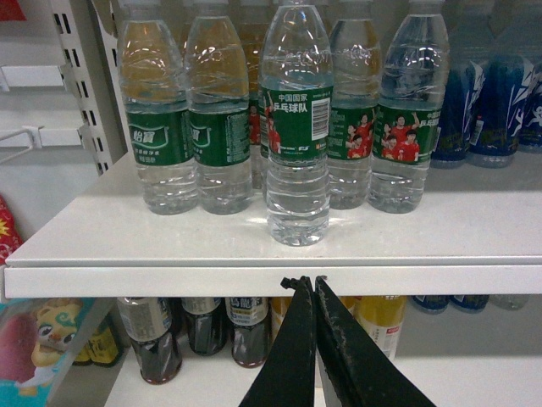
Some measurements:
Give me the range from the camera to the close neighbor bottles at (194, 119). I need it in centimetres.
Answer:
33.2
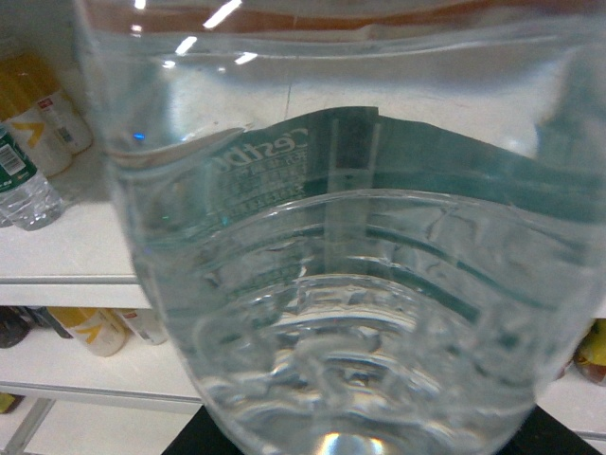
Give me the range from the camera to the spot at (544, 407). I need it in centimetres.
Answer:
49.7
